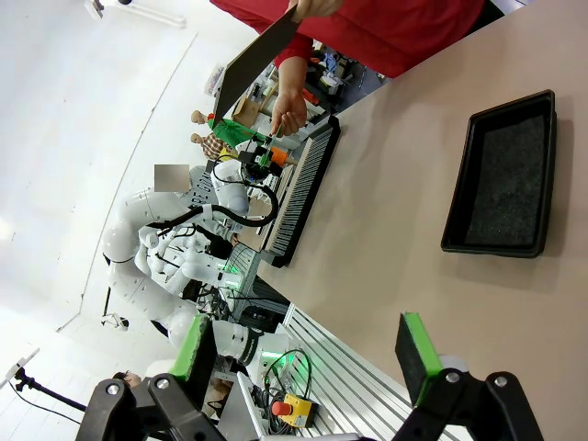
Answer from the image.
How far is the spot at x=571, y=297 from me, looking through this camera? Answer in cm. 20.9 centimeters.
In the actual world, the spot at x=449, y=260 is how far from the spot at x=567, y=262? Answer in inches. I get 6.4 inches.
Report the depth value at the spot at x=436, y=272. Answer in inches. It's roughly 15.5 inches from the lens.
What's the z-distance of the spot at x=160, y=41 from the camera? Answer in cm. Estimated at 464.1 centimeters.
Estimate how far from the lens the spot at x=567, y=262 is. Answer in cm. 22.6 centimeters from the camera.
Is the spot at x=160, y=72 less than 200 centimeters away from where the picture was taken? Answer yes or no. no
